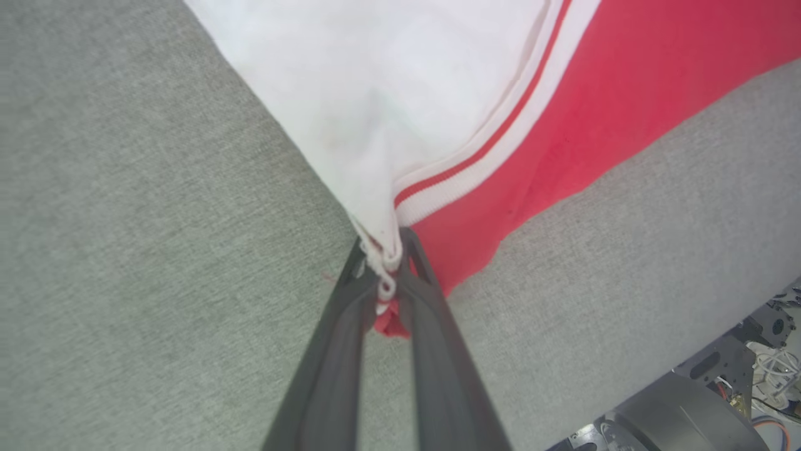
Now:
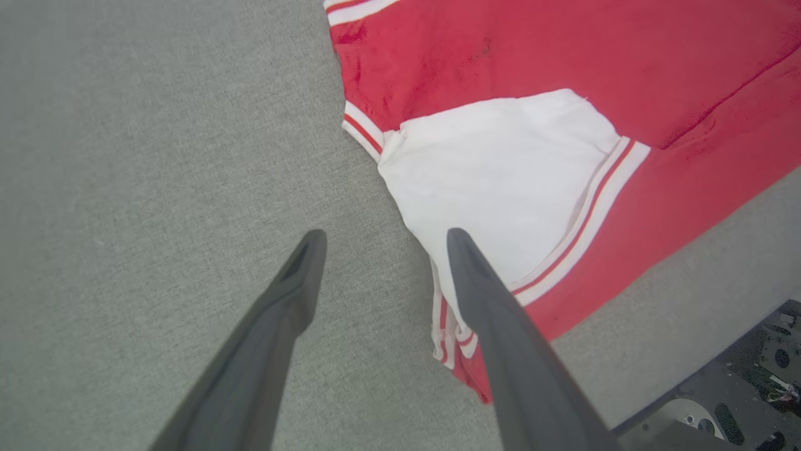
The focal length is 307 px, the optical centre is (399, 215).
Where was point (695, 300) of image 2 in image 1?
[716, 309]
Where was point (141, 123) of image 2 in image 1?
out of view
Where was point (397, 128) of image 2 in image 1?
moved
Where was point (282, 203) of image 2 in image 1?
[168, 219]
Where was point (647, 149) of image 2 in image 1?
moved
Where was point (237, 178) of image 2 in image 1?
[85, 178]
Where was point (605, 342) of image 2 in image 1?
[610, 365]
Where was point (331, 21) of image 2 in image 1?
out of view
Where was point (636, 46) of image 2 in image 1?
out of view
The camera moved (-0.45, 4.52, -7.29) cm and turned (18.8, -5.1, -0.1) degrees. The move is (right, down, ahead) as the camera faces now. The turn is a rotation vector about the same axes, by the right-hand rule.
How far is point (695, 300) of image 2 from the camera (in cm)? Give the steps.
In image 1: (716, 309)
Lens distortion: too large to triangulate
Estimated depth ≈ 19.5 cm
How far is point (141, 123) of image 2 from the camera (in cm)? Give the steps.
In image 1: out of view, so can't triangulate
Estimated depth ≈ 19.4 cm
